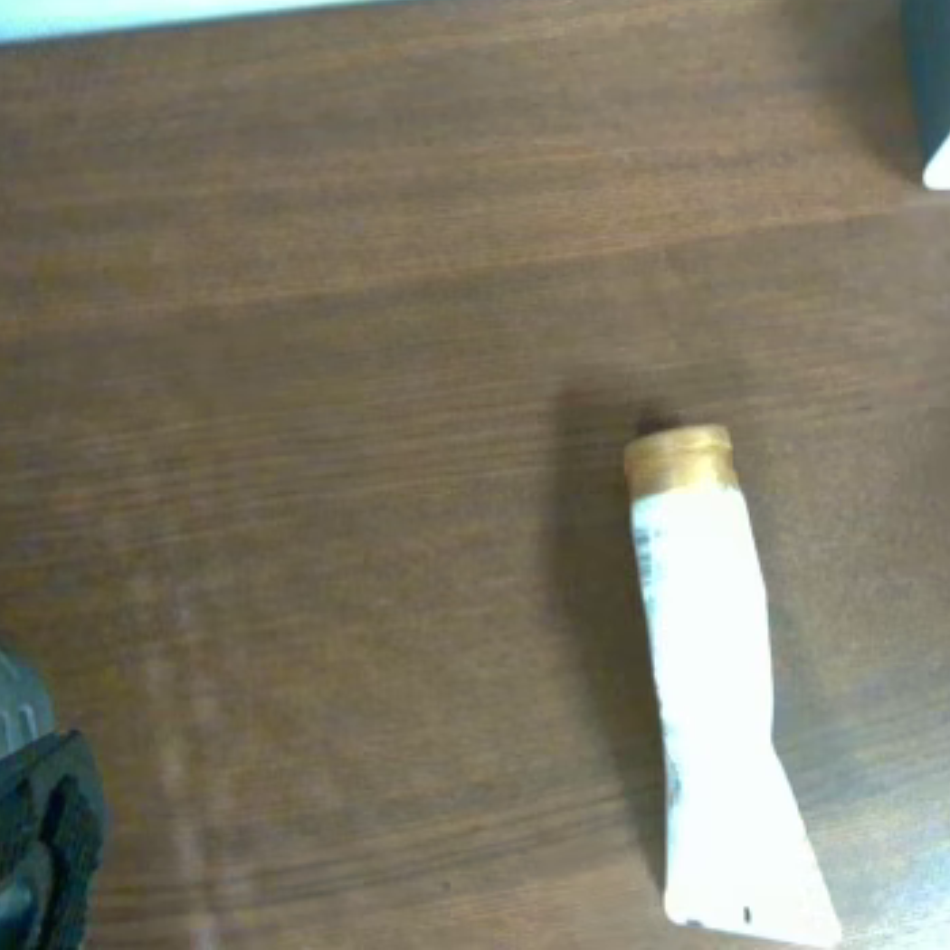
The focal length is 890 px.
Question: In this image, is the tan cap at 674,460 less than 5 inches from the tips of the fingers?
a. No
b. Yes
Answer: a.

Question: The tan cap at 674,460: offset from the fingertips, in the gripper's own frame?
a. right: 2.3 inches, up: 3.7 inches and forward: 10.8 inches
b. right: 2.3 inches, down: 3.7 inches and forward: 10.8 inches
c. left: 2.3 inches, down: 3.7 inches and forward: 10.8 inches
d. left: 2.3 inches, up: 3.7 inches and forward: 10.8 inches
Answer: b.

